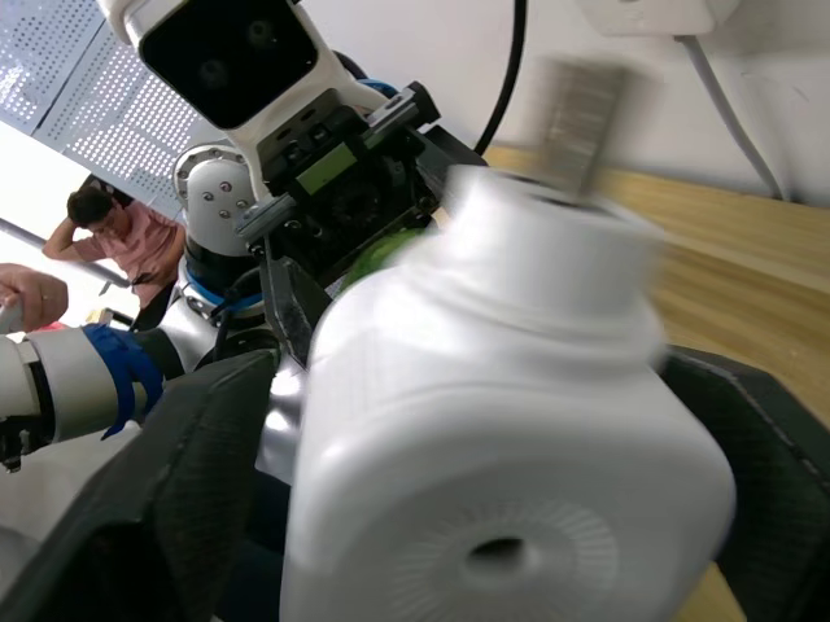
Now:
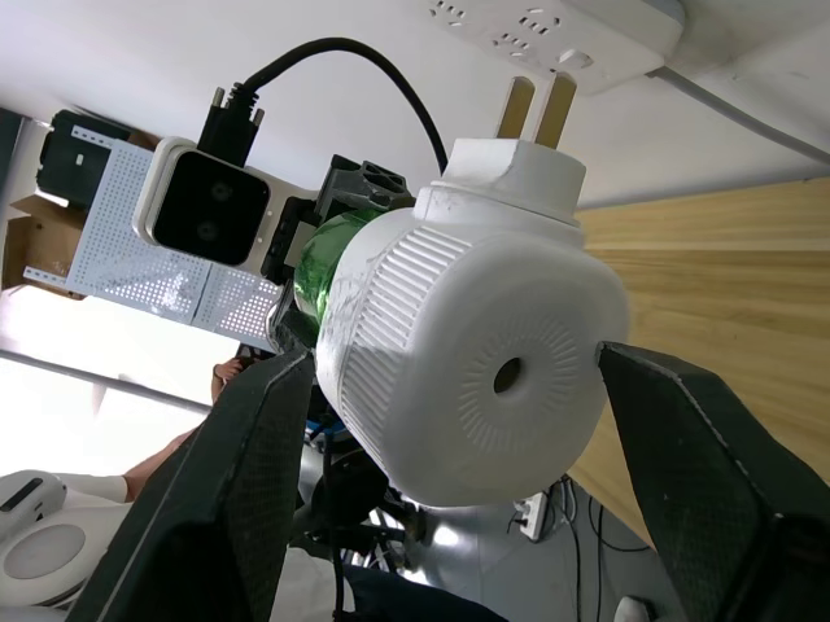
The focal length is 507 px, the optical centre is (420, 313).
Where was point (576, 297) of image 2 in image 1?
moved
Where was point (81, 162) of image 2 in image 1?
out of view
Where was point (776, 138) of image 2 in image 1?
[744, 147]
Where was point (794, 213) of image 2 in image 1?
[722, 222]
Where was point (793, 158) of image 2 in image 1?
[746, 171]
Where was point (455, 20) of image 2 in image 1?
out of view
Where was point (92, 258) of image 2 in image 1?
out of view
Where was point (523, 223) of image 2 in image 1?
moved
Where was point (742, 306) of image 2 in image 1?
[649, 293]
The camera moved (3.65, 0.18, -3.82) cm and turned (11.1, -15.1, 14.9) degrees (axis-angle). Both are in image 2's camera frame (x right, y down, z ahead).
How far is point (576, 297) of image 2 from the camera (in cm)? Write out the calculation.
Same point in image 1: it moved, so can't triangulate
Depth ≈ 10.1 cm
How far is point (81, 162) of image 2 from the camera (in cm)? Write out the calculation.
Same point in image 1: out of view, so can't triangulate
Depth ≈ 114.7 cm
